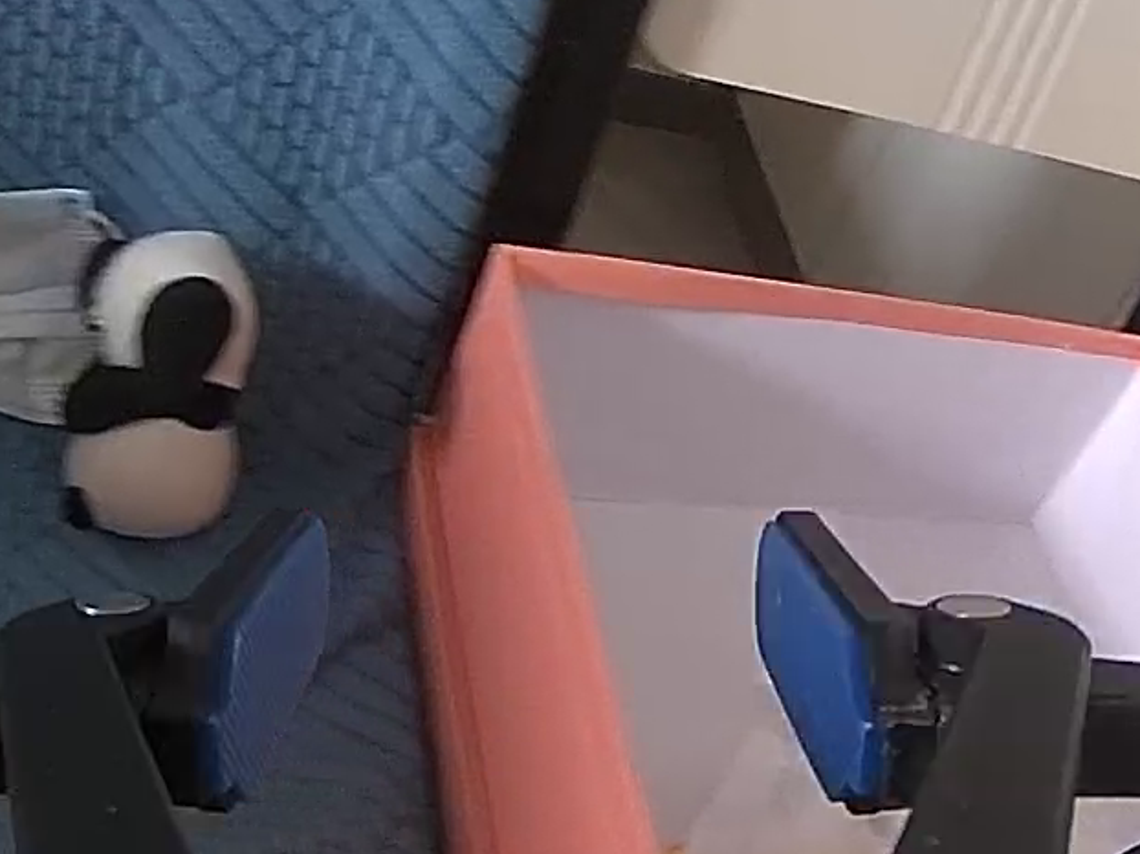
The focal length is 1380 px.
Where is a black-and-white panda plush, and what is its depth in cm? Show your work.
Pixel: (154, 415)
Edges: (84, 371), (239, 394)
Size in pixels = √((239 - 84)² + (394 - 371)²) = 157 px
Actual size ≈ 5.3 cm
Depth = focal length · actual size / size in pixels = 1380 · 5.3 / 157 = 46.6 cm
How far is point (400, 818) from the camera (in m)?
0.403
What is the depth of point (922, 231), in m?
1.109
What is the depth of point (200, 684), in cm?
10.0
